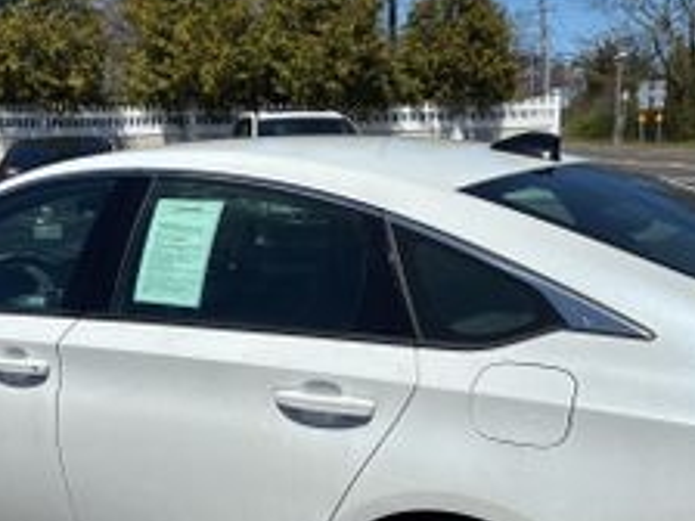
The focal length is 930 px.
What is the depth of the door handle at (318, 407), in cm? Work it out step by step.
Edges: (275, 405), (375, 405)
Actual size: about 21.1 cm
Apparent size = 375 - 275 = 100 px
Distance = focal length * actual size / apparent size = 930 * 21.1 / 100 = 196.2 cm
